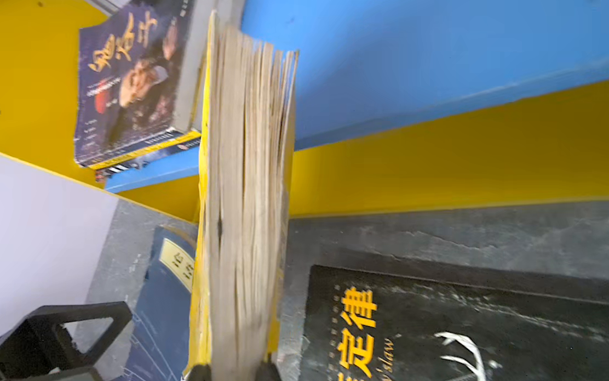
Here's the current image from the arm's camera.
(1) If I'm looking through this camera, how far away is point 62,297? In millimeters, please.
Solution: About 650 millimeters.
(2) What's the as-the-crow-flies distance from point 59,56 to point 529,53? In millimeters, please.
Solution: About 420 millimeters.
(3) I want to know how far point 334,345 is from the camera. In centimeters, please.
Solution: About 31.2 centimeters.
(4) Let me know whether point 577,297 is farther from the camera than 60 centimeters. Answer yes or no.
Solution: No.
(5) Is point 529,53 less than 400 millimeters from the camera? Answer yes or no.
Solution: Yes.
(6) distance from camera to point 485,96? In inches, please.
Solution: About 6.9 inches.
